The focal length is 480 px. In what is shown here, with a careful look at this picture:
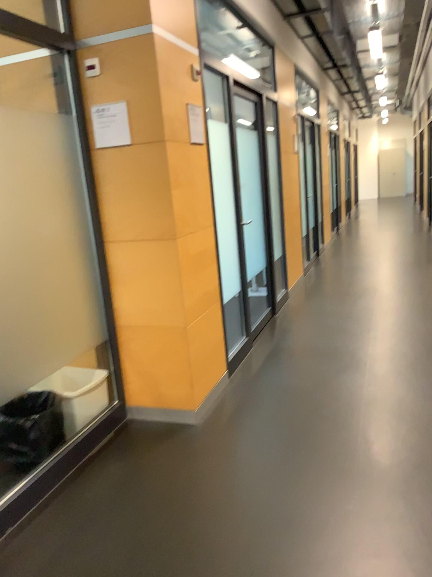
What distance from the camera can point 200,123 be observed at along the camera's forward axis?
2.84 metres

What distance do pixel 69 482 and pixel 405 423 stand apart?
1754 mm

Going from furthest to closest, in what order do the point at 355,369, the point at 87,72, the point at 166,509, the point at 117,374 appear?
the point at 355,369 > the point at 117,374 > the point at 87,72 > the point at 166,509

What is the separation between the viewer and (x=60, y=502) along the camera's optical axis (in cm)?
217

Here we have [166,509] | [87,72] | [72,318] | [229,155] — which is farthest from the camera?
[229,155]

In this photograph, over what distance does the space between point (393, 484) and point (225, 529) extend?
771mm

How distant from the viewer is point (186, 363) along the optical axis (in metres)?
2.72

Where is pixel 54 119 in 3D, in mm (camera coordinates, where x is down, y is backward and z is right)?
(-911, -2615, -888)

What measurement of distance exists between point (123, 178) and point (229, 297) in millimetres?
1283

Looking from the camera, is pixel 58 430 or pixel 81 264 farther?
pixel 81 264

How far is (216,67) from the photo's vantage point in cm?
324

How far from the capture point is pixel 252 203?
164 inches

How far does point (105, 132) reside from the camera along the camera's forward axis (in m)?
2.52

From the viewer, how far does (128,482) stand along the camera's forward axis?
7.48ft

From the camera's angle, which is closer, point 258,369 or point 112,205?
point 112,205

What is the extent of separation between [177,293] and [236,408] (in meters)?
0.85

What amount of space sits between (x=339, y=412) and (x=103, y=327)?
1452 mm

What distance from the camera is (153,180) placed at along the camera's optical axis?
249 centimetres

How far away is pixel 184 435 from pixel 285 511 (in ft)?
2.77

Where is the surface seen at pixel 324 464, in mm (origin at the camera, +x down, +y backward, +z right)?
(843, -2281, 510)

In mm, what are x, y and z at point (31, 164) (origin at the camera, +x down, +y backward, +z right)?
(-564, -2217, -857)

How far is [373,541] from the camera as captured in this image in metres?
1.80

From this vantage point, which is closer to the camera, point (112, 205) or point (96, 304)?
point (112, 205)
